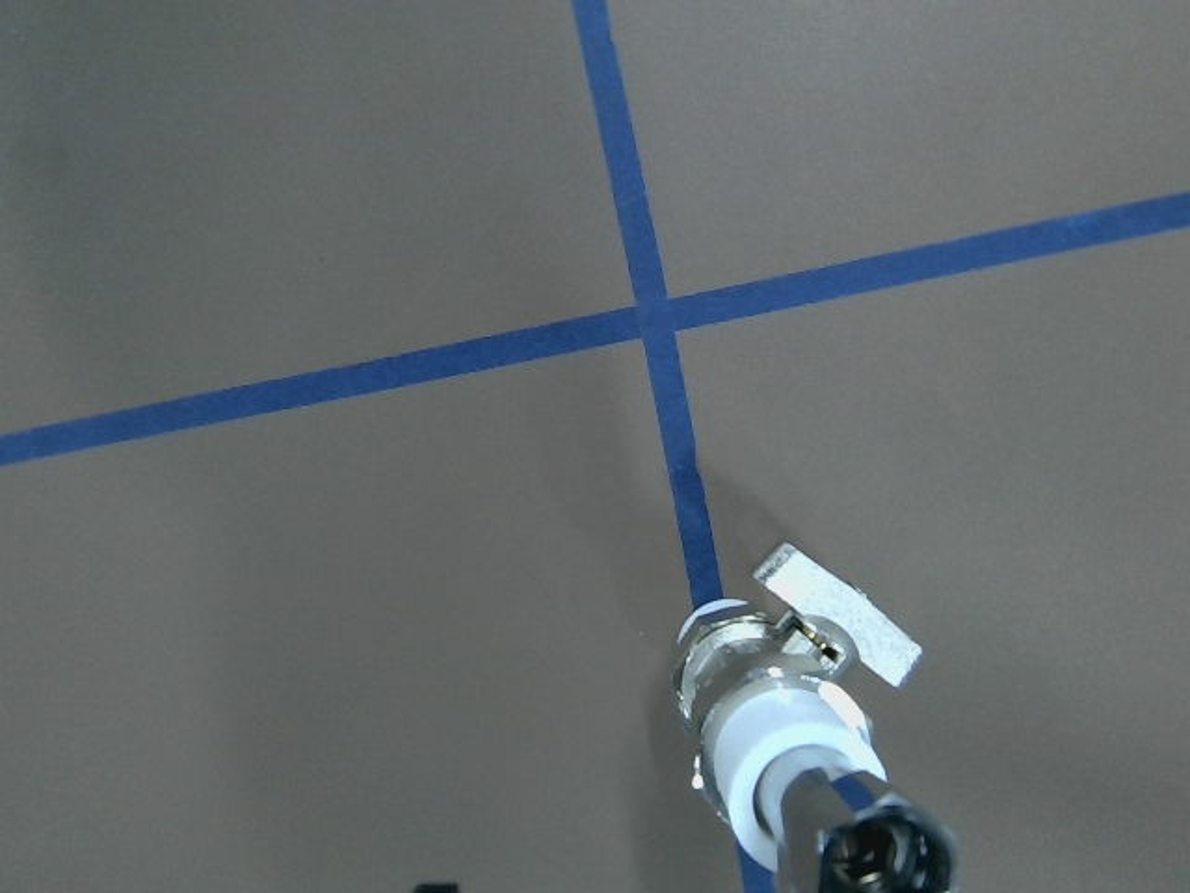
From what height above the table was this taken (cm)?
It's 26.6 centimeters up.
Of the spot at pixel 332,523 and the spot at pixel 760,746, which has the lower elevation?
It's the spot at pixel 332,523.
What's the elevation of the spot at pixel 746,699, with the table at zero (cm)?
Its height is 7.8 centimeters.
